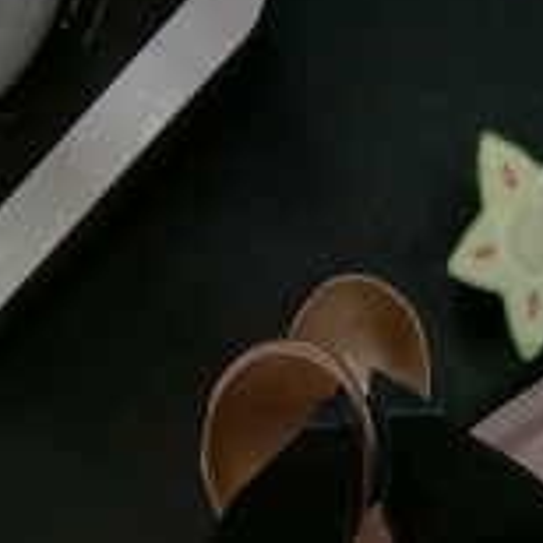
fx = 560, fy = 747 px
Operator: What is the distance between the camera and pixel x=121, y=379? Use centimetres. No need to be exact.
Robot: 21cm.
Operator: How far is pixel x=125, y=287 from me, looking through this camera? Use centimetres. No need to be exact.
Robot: 21cm.
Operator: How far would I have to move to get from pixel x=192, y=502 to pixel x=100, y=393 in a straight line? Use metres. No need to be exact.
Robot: 0.05m.
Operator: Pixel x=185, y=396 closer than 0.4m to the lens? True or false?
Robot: True.
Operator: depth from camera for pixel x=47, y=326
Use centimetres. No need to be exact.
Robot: 22cm.
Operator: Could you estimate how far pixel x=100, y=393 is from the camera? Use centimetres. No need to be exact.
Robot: 21cm.
